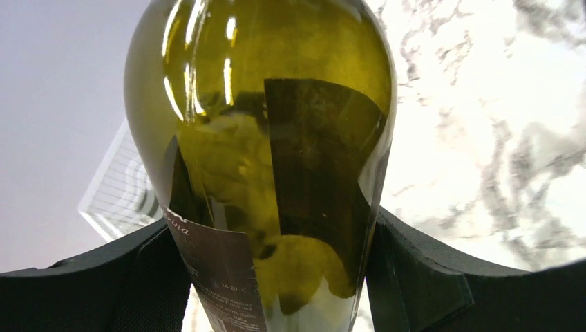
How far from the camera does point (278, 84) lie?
0.058 meters

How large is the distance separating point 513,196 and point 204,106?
0.283 metres

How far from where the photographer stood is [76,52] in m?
0.597

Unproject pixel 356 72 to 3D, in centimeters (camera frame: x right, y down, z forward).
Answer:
(1.3, -2.1, 6.3)

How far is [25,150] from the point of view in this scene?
52.0cm

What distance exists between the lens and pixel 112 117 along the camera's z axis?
0.636 meters

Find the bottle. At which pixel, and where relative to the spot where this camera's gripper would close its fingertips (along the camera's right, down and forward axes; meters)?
[276, 137], offset (0.003, -0.025, -0.088)

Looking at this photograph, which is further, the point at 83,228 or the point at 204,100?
the point at 83,228

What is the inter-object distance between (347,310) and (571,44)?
0.326 m

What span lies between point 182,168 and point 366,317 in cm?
28.0

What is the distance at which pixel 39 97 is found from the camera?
21.39 inches

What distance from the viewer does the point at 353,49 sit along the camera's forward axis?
0.063 meters

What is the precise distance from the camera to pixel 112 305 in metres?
0.070

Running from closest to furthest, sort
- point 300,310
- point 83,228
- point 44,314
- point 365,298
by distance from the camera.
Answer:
point 44,314, point 300,310, point 365,298, point 83,228

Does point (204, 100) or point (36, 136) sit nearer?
point (204, 100)

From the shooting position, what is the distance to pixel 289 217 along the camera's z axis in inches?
2.70

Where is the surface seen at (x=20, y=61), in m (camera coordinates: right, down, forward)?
(-0.490, -0.193, 0.528)

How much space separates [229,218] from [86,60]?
2.366ft
